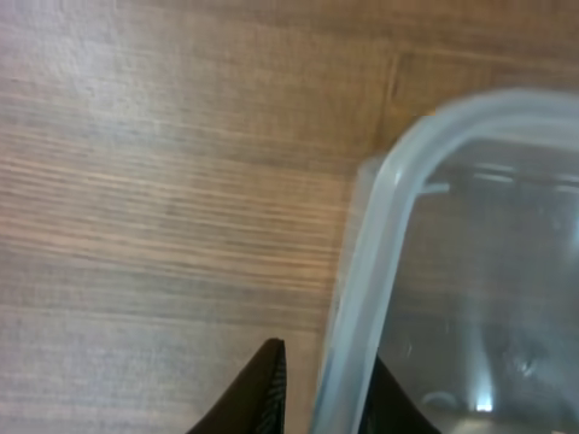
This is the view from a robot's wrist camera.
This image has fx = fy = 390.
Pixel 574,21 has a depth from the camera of 5.5 in.
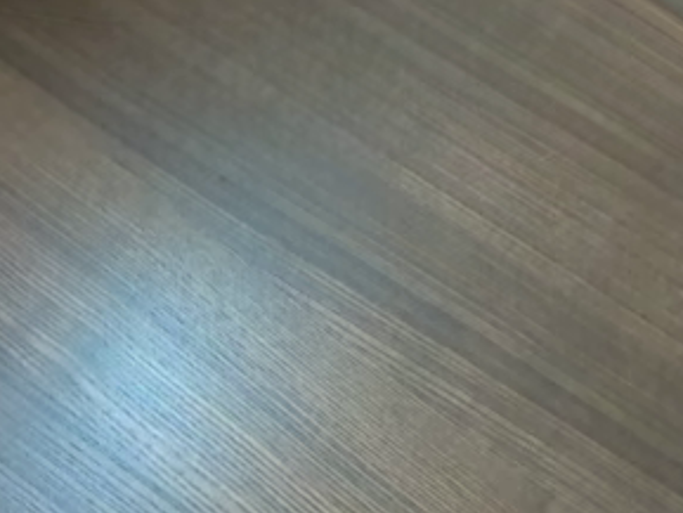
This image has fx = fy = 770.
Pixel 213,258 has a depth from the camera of 14.9 in.
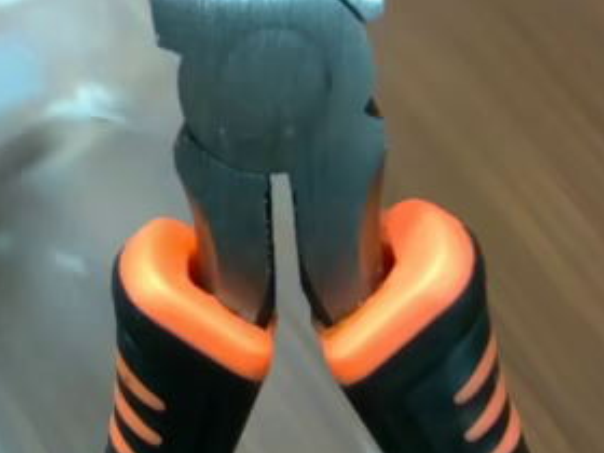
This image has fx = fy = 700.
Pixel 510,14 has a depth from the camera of 18.8 in.
